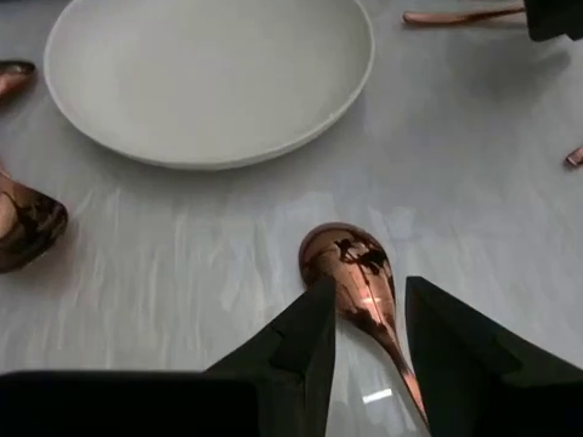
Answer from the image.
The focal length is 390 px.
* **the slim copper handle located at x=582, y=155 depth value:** 24 cm.
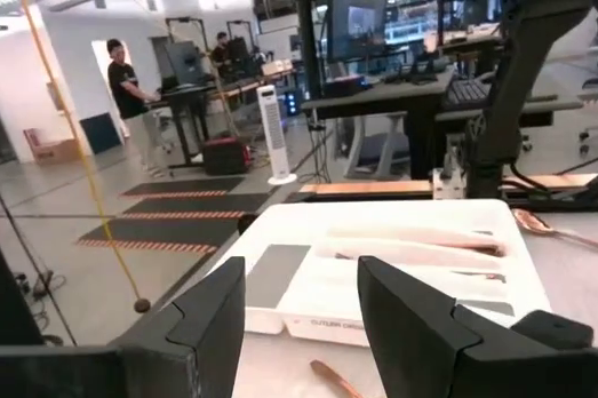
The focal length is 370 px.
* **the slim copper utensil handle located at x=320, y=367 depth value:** 38 cm.
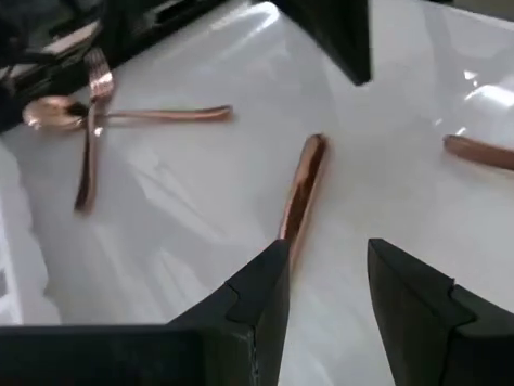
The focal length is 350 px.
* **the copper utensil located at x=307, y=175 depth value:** 21 cm.
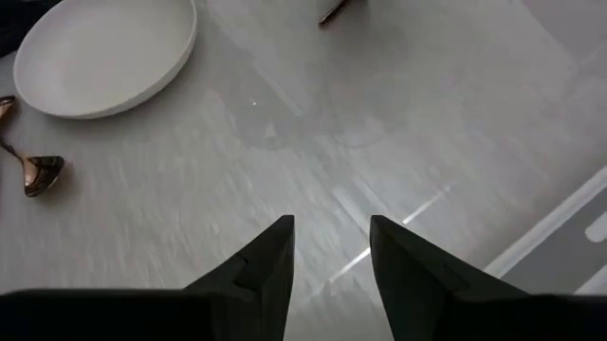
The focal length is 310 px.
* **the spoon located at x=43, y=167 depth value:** 27 cm.
